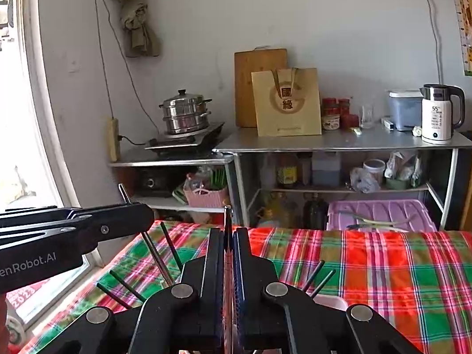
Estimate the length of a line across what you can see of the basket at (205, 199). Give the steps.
Actual span ≈ 22.5 cm
Edge pixels: (185, 196), (229, 197)
Span in pixels = √((229 − 185)² + (197 − 196)²) = 44 px
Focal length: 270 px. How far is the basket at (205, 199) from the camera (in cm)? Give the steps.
Depth = focal length × actual span / span in pixels = 270 × 22.5 / 44 = 138.1 cm
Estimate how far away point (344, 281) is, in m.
0.405
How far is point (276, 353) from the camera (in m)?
0.226
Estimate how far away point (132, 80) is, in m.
1.567
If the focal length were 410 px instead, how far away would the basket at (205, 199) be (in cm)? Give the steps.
Depth = focal length × actual span / span in pixels = 410 × 22.5 / 44 = 209.7 cm
